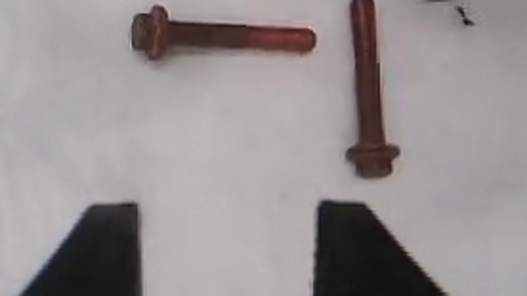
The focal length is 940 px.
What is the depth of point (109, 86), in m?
0.344
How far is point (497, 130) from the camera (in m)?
0.391
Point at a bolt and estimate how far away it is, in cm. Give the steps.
Location: (375, 157)
Edge pixels: (374, 0), (374, 178)
Apparent size = 178 − 0 = 178 px
Real size ≈ 7.2 cm
Depth = focal length × real size ÷ apparent size = 940 × 7.2 ÷ 178 = 38.0 cm
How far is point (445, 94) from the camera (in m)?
0.388
